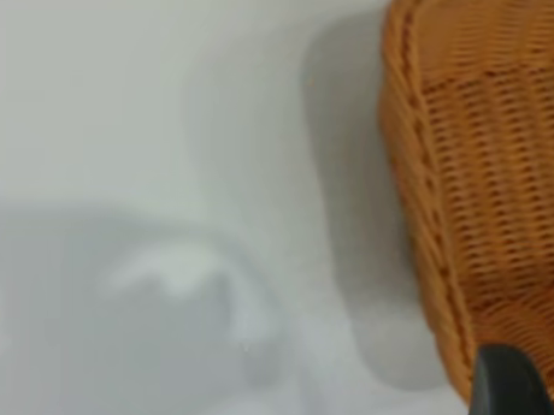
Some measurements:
Let me know the depth of the spot at [75, 83]. Reply in plain English.
In camera coordinates, the spot at [75, 83] has a depth of 36.2 cm.
What's the range from the camera to the spot at [208, 63]? Reply in plain English.
The spot at [208, 63] appears at a camera distance of 38.0 cm.
What is the depth value of the spot at [489, 0]? Reply in plain English.
Measured from the camera, the spot at [489, 0] is 34.3 cm away.
Between the spot at [489, 0] and the spot at [75, 83], how far is it? Reply in plain English.
The distance from the spot at [75, 83] to the spot at [489, 0] is 19.9 cm.
